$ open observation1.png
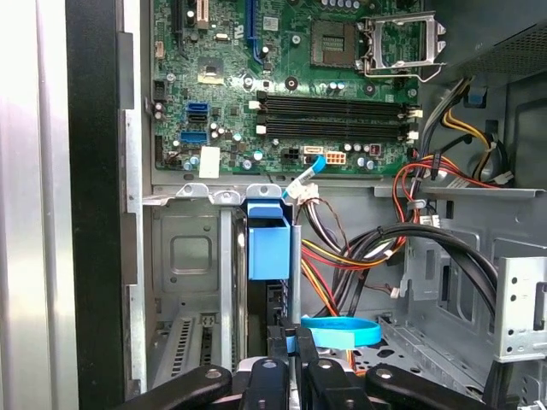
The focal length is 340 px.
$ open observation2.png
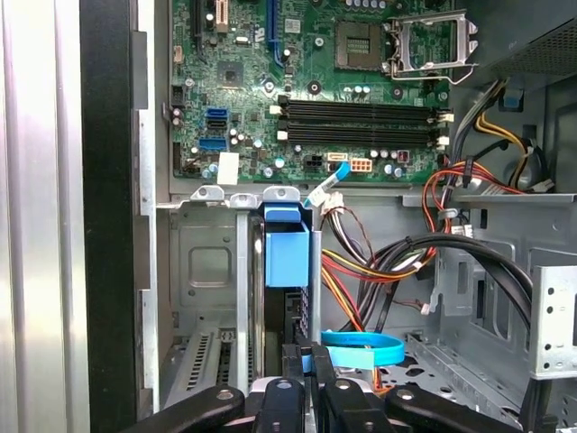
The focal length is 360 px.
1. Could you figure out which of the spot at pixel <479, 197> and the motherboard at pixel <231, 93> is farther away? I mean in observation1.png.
The motherboard at pixel <231, 93>, it's more distant.
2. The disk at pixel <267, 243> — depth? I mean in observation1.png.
Roughly 16.8 cm.
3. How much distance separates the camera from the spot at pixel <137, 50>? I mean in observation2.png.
That's 14.5 cm.
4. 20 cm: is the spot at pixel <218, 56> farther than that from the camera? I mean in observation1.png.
Yes.
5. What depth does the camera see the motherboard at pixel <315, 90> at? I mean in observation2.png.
Depth: 30.5 cm.
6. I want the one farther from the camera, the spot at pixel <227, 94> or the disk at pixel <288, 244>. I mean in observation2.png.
Looks like the spot at pixel <227, 94>.
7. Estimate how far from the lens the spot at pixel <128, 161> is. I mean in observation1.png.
Roughly 14.6 cm.
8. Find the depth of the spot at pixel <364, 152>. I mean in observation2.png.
I'd estimate 31.2 cm.
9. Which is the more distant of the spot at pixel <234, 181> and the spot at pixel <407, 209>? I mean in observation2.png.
Farther: the spot at pixel <407, 209>
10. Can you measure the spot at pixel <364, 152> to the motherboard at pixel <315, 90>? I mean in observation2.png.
About 6.7 cm apart.
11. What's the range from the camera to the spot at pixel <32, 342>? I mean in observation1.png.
Depth: 30.2 cm.
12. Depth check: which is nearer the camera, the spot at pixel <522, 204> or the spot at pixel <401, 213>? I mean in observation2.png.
The spot at pixel <522, 204> is nearer.
